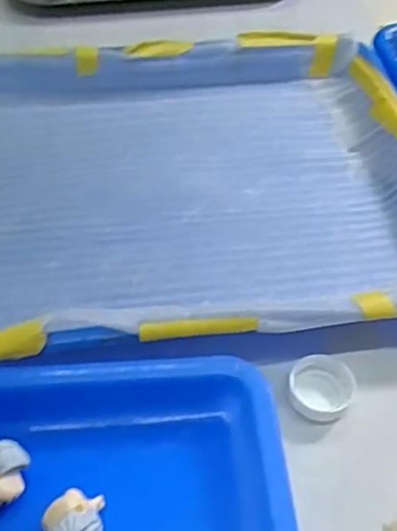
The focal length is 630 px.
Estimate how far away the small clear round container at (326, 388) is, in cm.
30.3
